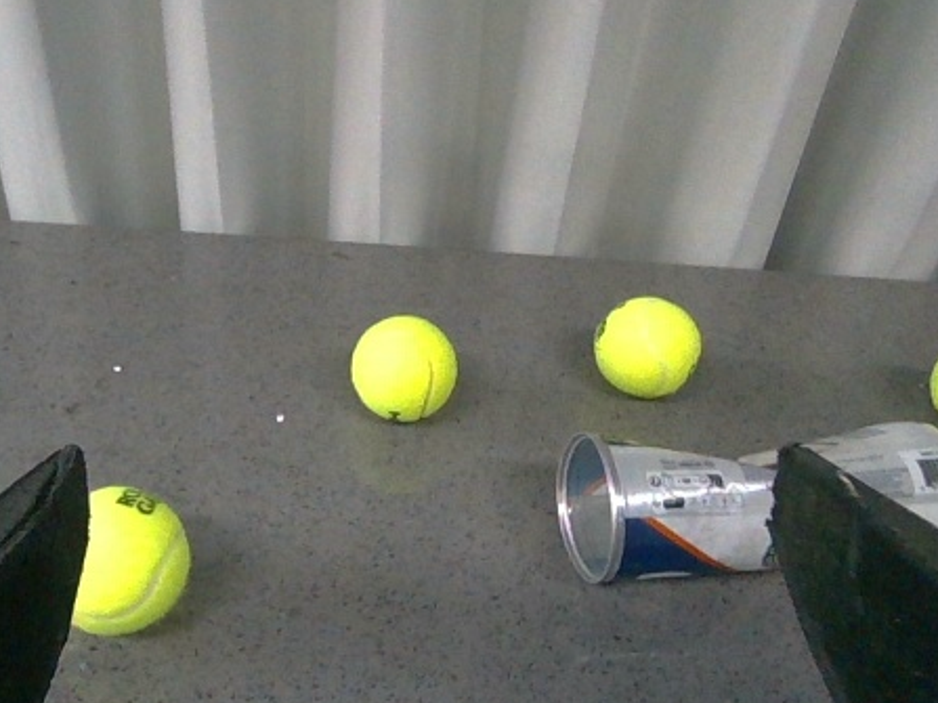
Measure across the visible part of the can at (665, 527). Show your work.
Physical size ≈ 6.0 cm
Edges: (665, 450), (665, 576)
Size in the image = 576 - 450 = 126 px
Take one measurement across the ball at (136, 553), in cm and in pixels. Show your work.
Physical size ≈ 6.2 cm
Edges: (125, 632), (145, 491)
Size in the image = sqrt((145 - 125)^2 + (632 - 491)^2) = 142 px
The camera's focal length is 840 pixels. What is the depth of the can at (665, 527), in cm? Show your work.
Depth = focal length * physical size / size in the image = 840 * 6.0 / 126 = 40.0 cm
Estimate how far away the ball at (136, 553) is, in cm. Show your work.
Depth = focal length * physical size / size in the image = 840 * 6.2 / 142 = 36.7 cm
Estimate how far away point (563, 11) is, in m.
0.633
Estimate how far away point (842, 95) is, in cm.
67.3
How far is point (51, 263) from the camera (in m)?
0.692
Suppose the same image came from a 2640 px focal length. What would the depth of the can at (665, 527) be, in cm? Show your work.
Depth = focal length * physical size / size in the image = 2640 * 6.0 / 126 = 125.7 cm
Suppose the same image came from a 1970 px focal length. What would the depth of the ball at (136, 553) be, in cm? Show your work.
Depth = focal length * physical size / size in the image = 1970 * 6.2 / 142 = 86.0 cm
